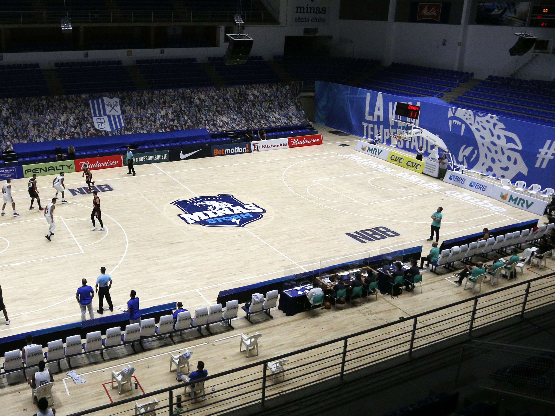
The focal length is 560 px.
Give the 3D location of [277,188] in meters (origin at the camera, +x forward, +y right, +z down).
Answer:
(24.89, -0.11, -0.86)

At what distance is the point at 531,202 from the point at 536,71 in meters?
10.9

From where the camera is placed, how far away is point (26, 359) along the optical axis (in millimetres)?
10443

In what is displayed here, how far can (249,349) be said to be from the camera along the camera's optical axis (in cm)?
1230

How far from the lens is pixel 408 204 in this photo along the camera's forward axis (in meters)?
23.7

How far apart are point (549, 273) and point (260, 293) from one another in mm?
8256

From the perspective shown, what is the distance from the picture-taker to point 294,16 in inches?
1610

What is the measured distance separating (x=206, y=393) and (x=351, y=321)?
4.67 metres

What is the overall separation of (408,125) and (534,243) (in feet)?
45.2

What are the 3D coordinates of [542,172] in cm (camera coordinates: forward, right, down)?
(2637, 1109, -157)

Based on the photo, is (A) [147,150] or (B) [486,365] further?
(A) [147,150]

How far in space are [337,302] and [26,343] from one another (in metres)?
7.62

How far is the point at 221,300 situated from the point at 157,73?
2437 centimetres

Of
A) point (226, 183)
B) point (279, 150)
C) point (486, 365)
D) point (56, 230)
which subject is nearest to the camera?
point (486, 365)

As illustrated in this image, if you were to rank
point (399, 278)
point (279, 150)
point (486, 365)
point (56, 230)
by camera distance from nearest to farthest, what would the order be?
point (486, 365) < point (399, 278) < point (56, 230) < point (279, 150)

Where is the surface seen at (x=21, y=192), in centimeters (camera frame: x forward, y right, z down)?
(2275, -1097, -64)

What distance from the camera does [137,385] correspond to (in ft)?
35.7

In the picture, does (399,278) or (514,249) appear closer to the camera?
(399,278)

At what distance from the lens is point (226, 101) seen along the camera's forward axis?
117ft

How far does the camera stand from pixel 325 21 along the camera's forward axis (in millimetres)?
42711

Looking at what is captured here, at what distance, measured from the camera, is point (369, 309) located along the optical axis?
1484 centimetres

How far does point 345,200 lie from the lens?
23.7m
